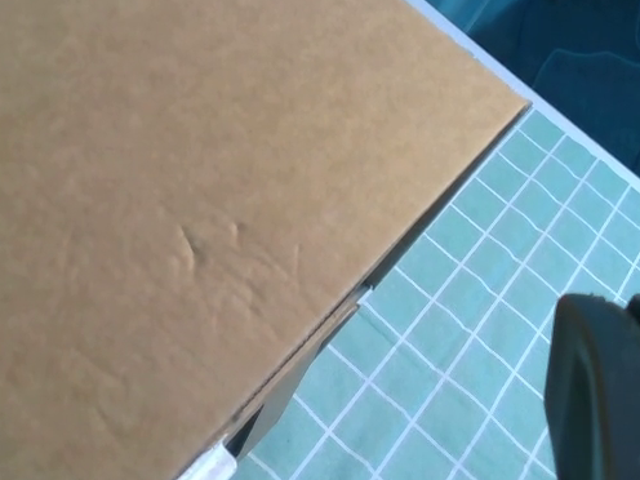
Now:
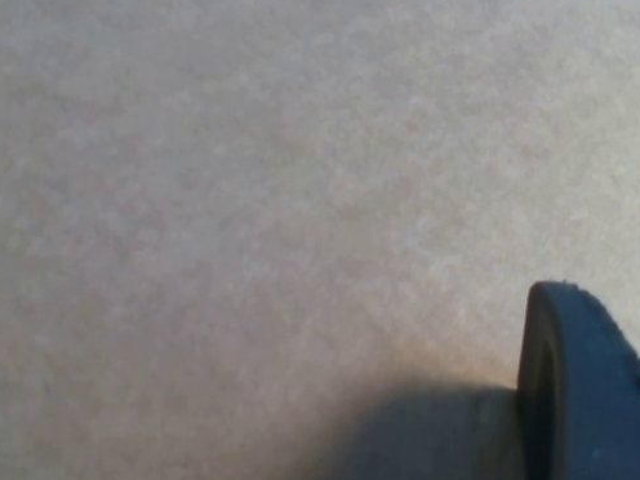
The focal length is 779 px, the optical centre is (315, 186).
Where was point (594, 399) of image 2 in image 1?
on the gripper
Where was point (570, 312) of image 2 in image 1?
on the gripper
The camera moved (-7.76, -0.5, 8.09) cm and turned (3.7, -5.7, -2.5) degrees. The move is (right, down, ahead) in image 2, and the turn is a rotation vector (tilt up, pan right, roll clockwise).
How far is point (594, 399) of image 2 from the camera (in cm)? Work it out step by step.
Same point in image 1: it moves with the camera, so can't triangulate
Estimated depth ≈ 7.5 cm
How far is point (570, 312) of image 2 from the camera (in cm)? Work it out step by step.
Same point in image 1: it moves with the camera, so can't triangulate
Estimated depth ≈ 9.9 cm
